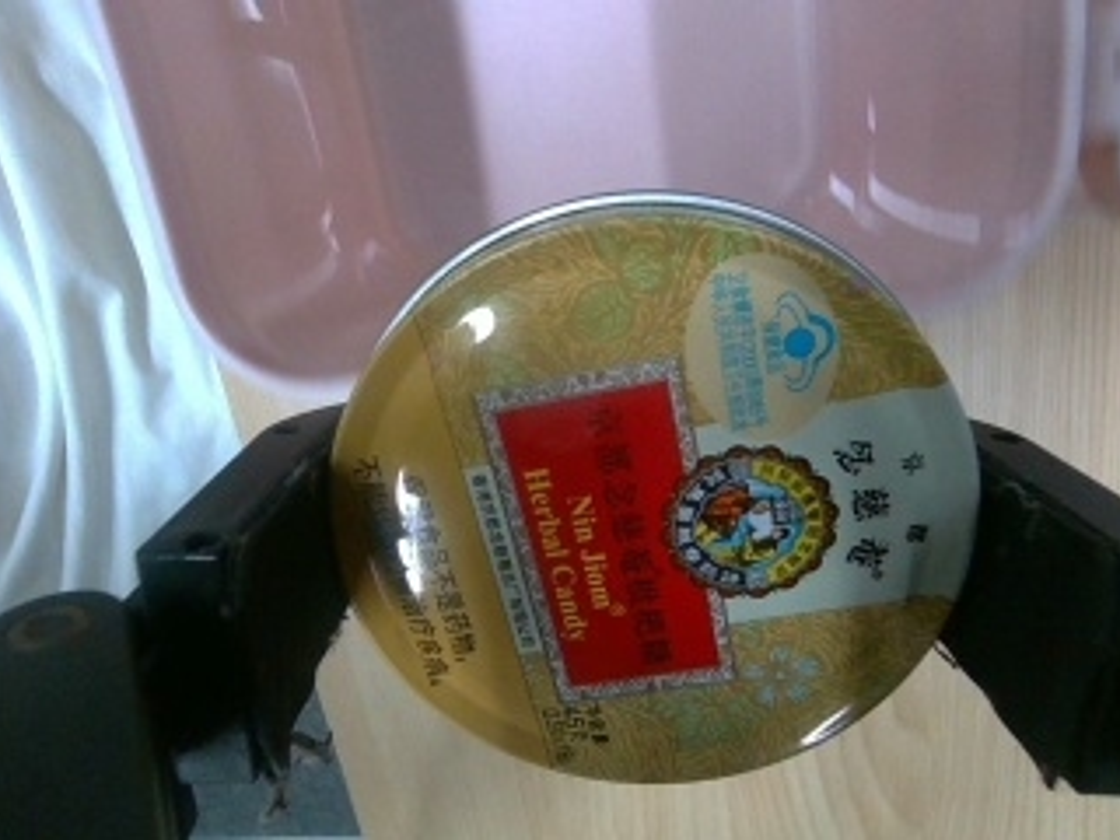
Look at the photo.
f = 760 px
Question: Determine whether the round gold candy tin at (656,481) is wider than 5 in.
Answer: Nope

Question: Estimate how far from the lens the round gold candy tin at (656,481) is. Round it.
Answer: 3 in

